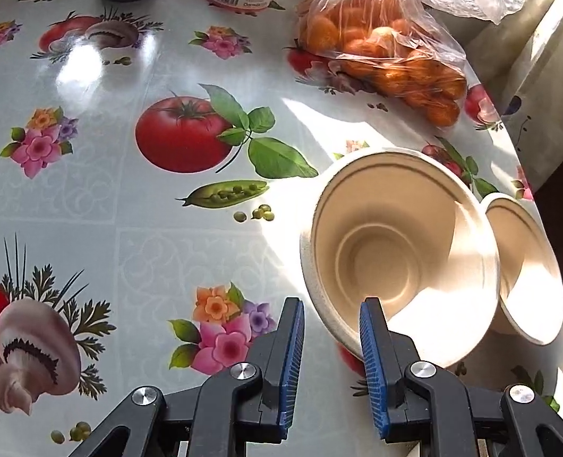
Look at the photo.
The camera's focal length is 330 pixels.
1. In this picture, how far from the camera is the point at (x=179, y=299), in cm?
I'd estimate 16.4 centimeters.
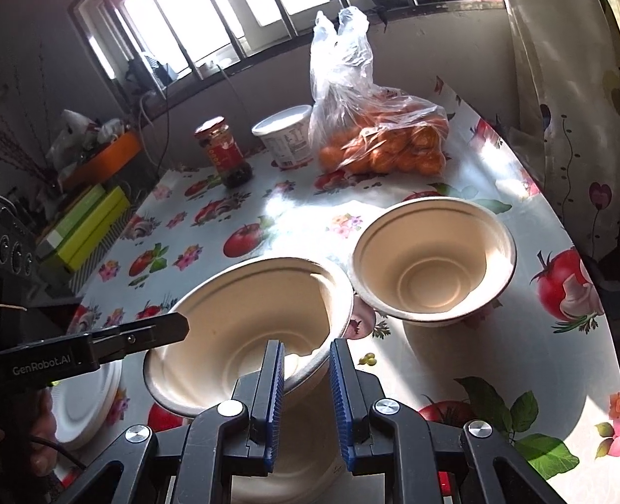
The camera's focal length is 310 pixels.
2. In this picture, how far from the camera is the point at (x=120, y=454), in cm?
I'd estimate 5.2 centimeters.
